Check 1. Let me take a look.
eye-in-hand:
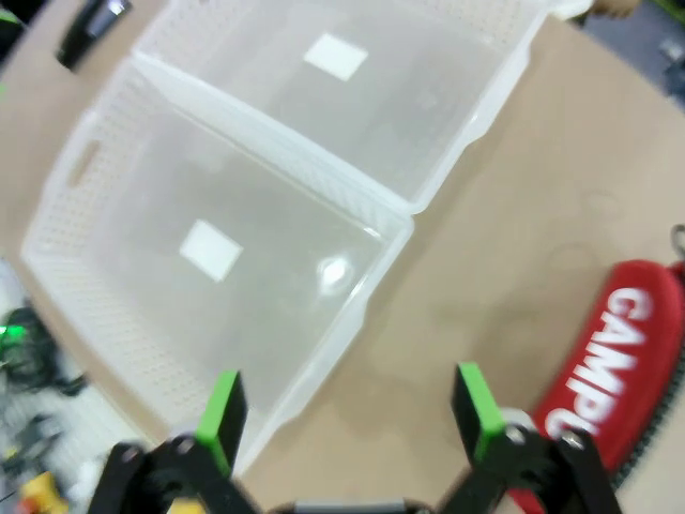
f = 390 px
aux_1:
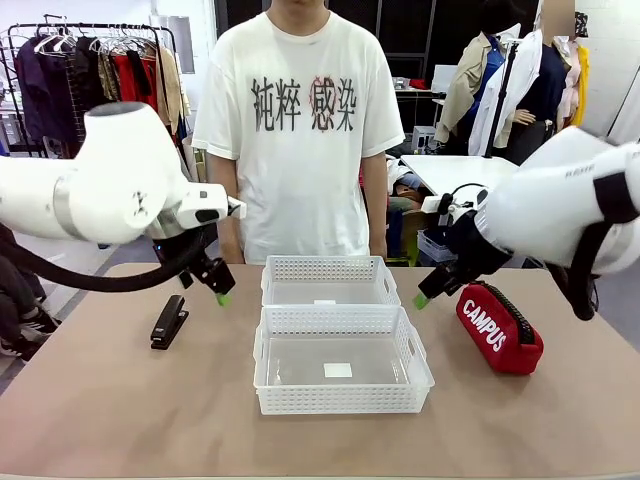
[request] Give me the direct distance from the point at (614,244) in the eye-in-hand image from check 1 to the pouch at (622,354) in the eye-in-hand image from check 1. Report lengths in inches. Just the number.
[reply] 4.0
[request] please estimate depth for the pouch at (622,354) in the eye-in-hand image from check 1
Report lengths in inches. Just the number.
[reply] 8.8
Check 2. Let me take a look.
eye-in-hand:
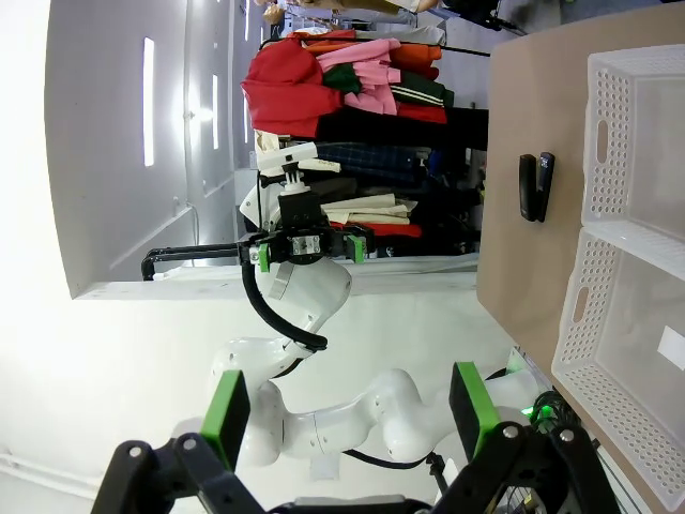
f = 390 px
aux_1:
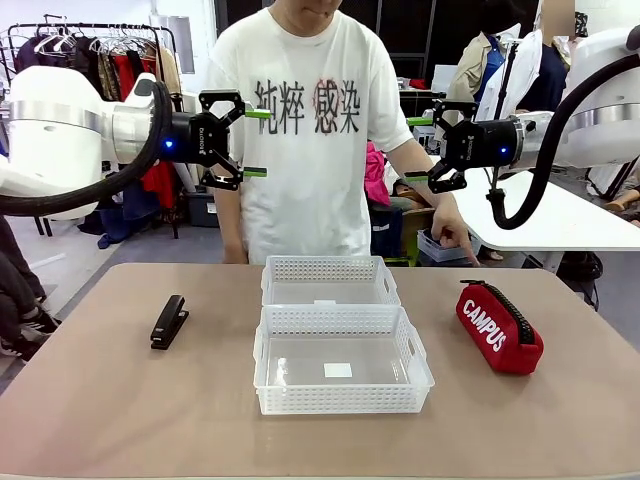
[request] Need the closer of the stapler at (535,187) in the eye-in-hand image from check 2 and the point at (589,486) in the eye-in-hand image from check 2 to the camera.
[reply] point at (589,486) in the eye-in-hand image from check 2
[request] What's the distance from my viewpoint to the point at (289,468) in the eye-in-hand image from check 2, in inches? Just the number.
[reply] 80.9
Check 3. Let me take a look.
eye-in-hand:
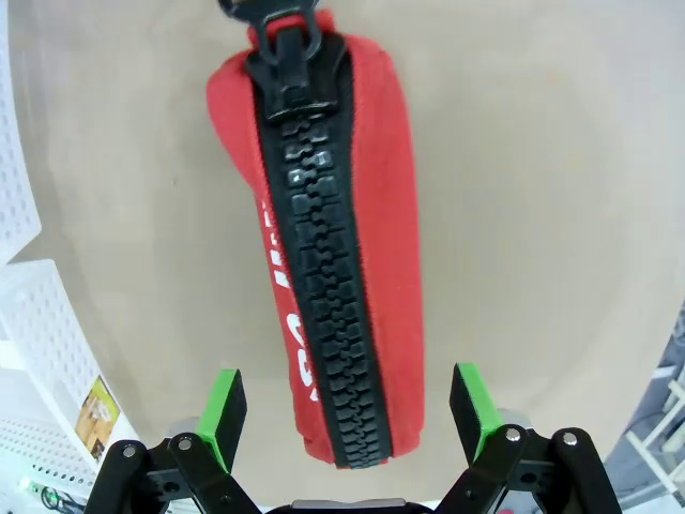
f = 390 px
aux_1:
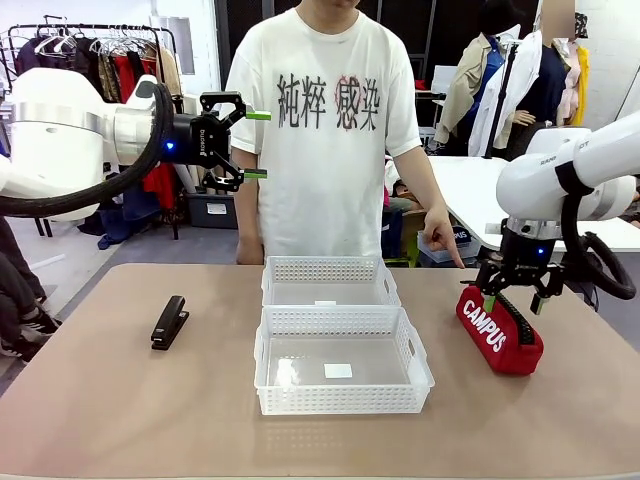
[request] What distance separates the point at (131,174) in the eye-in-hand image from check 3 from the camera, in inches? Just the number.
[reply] 7.9
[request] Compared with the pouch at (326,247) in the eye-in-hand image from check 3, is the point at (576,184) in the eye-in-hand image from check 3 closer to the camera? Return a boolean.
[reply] false
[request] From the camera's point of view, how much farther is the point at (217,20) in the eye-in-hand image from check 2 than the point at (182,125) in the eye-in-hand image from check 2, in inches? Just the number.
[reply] 31.0
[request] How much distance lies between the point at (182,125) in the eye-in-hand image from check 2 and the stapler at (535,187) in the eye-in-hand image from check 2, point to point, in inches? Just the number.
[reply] 138.4
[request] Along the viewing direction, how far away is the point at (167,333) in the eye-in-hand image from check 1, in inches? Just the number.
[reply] 12.8
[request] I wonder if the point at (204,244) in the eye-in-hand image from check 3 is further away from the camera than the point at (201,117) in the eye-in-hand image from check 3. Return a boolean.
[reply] true
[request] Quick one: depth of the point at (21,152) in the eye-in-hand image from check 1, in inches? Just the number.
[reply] 15.1
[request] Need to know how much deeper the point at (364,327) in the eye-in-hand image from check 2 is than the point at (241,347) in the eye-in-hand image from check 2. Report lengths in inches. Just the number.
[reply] 51.2
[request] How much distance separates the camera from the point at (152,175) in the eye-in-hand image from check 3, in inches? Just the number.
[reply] 7.9
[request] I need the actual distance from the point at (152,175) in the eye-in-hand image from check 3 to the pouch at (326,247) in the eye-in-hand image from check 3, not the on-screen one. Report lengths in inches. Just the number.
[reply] 5.7
